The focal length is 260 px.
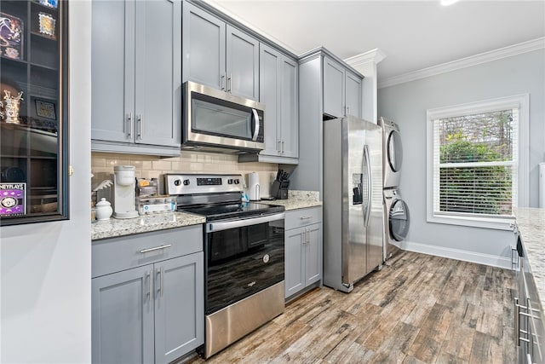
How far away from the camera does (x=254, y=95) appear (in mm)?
2418

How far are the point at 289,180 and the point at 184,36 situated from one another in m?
1.77

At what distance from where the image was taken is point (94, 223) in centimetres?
144

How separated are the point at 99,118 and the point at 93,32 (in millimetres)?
489

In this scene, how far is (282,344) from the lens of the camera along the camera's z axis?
184cm

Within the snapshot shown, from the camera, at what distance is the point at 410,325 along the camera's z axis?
6.82 ft

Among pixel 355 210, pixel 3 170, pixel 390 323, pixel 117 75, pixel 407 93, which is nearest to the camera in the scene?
pixel 3 170

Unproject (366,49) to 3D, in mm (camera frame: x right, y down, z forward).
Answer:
(1229, -1725, 3361)

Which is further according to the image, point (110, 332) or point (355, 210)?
point (355, 210)

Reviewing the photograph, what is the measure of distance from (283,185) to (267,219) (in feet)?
3.05

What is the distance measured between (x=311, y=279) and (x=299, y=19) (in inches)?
107

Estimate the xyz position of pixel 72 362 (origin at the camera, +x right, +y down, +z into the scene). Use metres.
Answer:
(-0.84, 0.76, 1.09)

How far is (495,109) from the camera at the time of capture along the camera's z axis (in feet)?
11.2

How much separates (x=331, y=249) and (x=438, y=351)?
3.90 ft

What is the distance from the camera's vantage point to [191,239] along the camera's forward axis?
5.23 feet

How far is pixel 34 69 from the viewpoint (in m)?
0.91

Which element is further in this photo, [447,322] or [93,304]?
[447,322]

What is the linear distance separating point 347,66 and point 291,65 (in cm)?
81

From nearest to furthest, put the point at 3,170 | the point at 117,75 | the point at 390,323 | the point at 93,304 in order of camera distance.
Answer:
the point at 3,170, the point at 93,304, the point at 117,75, the point at 390,323

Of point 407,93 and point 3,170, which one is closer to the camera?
point 3,170

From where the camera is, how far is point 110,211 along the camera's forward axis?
1.58 m

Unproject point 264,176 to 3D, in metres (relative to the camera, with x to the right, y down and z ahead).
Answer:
(-0.09, -0.07, 3.01)

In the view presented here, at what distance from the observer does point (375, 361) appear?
1677mm
